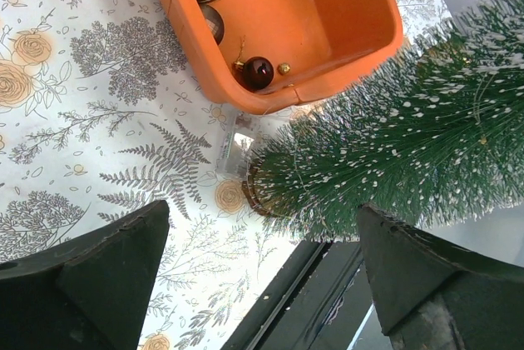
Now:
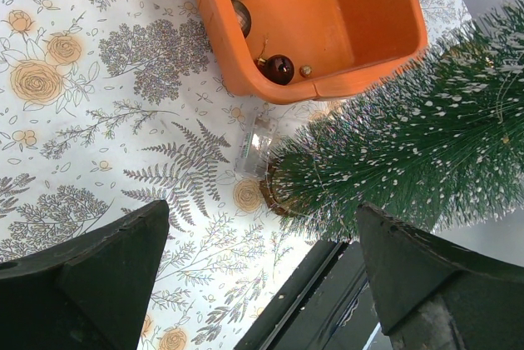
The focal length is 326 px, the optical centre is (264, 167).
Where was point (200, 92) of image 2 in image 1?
[179, 91]
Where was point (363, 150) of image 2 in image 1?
[343, 151]
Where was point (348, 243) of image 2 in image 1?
[331, 243]
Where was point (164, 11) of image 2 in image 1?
[139, 8]
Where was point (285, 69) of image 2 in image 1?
[264, 71]
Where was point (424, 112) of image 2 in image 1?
[402, 112]
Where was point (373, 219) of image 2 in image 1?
on the gripper
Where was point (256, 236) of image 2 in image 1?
[239, 237]
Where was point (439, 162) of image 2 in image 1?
[418, 164]
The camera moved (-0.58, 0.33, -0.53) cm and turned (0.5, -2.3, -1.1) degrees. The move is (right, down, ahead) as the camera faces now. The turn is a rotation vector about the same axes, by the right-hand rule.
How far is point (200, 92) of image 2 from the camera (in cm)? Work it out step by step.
Match in image 1: (179, 91)
Lens distortion: small
Without the rotation = (179, 91) rotated by (-0.5, 2.3, 1.1) degrees = (194, 93)
Disparity in x = 194 - 200 = -6 px, too small to triangulate
Estimated depth ~ 36.9 cm
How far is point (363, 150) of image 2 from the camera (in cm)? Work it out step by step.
Match in image 1: (343, 151)
Lens distortion: small
Without the rotation = (343, 151) rotated by (-0.5, 2.3, 1.1) degrees = (357, 155)
Disparity in x = 357 - 363 = -6 px, too small to triangulate
Estimated depth ~ 20.1 cm
